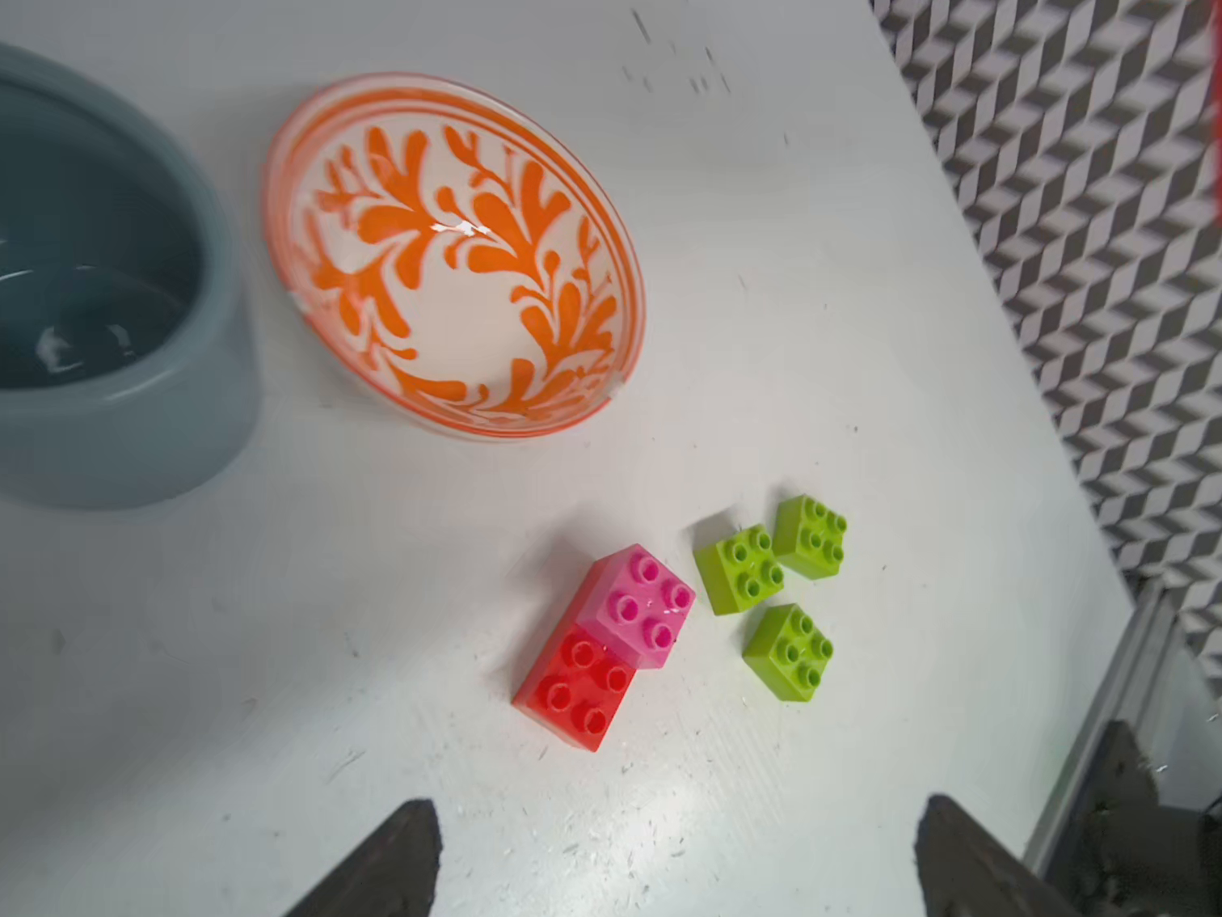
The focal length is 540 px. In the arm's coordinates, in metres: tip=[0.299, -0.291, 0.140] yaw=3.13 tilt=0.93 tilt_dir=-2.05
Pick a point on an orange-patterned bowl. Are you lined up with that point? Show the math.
Orange-patterned bowl: pixel (449, 242)
Spot straight below the gripper: (475, 757)
Gap right in the image ≈ -0.035 m
Gap up in the image ≈ 0.177 m
Image right, in the arm's axes = (cos(yaw), sin(yaw)) = (cos(3.13), sin(3.13)) = (-1.000, 0.012)
Image up, in the arm's axes = (-sin(yaw), cos(yaw)) = (-0.012, -1.000)
Move = gap right · image right + gap up · image up = -0.035 · (-1.000, 0.012) + 0.177 · (-0.012, -1.000) = (0.033, -0.177) m
Target = tip + move = (0.299, -0.291) + (0.033, -0.177) = (0.332, -0.468) m
Length of the move = √(0.033² + (-0.177)²) = 0.180 m
Lined up (within 0.02 m)? 0.180 ≥ 0.02, so no
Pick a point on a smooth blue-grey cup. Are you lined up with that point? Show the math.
Smooth blue-grey cup: pixel (40, 337)
Spot straight below the gripper: (475, 757)
Gap right in the image ≈ -0.132 m
Gap up in the image ≈ 0.104 m
Image right, in the arm's axes = (cos(yaw), sin(yaw)) = (cos(3.13), sin(3.13)) = (-1.000, 0.012)
Image up, in the arm's axes = (-sin(yaw), cos(yaw)) = (-0.012, -1.000)
Move = gap right · image right + gap up · image up = -0.132 · (-1.000, 0.012) + 0.104 · (-0.012, -1.000) = (0.131, -0.106) m
Target = tip + move = (0.299, -0.291) + (0.131, -0.106) = (0.430, -0.397) m
Length of the move = √(0.131² + (-0.106)²) = 0.169 m
Lined up (within 0.02 m)? 0.169 ≥ 0.02, so no
